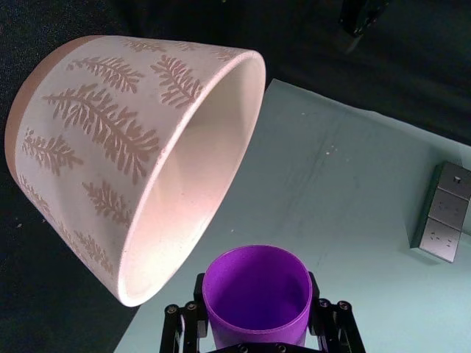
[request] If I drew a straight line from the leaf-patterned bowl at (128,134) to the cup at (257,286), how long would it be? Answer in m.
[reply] The segment joining the leaf-patterned bowl at (128,134) and the cup at (257,286) has a length of 0.112m.
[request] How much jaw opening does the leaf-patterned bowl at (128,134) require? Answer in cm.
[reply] For the leaf-patterned bowl at (128,134), the width is 8.7cm.
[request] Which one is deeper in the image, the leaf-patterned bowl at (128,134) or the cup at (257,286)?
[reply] Of the cup at (257,286) and the leaf-patterned bowl at (128,134), the more remote from the camera is the cup.
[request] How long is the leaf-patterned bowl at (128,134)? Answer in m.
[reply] The overall length of the leaf-patterned bowl at (128,134) works out to 0.123m.
